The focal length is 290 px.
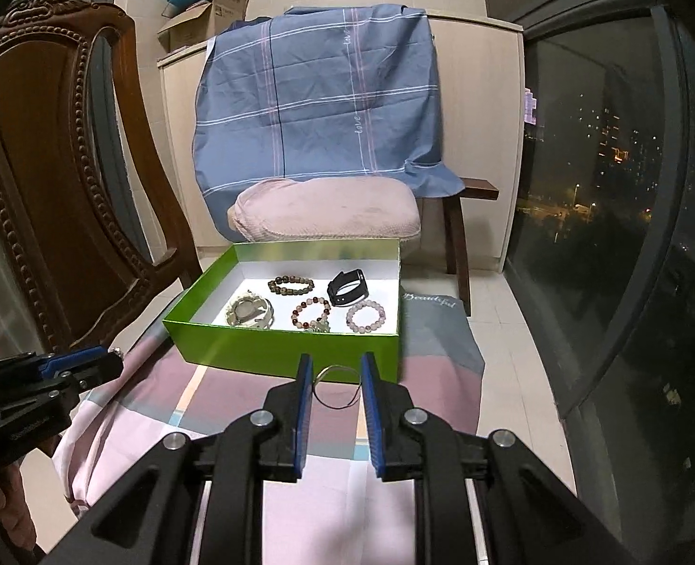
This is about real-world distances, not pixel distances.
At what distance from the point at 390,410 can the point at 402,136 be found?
1.038 meters

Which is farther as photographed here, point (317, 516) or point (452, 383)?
point (452, 383)

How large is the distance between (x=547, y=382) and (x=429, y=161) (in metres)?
0.854

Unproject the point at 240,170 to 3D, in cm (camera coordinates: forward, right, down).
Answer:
(97.4, -39.3, -41.8)

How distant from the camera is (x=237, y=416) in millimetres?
267

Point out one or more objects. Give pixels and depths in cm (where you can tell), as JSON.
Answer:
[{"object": "thin wire bangle", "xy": [338, 388]}, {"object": "blue plaid sheet", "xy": [315, 104], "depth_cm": 92.1}, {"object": "dark window", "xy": [618, 171]}, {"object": "carved wooden chair", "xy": [60, 180]}, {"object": "pink cushion", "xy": [325, 211], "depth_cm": 53.4}]

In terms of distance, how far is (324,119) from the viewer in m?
0.948

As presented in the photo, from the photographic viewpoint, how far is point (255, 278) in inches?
19.31

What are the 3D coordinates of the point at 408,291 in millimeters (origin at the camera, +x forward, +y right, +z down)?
(1140, 240, 34)

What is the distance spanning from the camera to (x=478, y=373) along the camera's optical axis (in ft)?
1.061

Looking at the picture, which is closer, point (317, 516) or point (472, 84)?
point (317, 516)

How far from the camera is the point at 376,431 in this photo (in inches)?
2.95

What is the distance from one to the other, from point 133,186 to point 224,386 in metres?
1.262

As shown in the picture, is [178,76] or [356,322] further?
[178,76]

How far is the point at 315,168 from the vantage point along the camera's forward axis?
0.998 m

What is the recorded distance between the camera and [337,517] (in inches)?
6.96

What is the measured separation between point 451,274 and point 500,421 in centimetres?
70.8

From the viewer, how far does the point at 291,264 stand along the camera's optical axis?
464mm
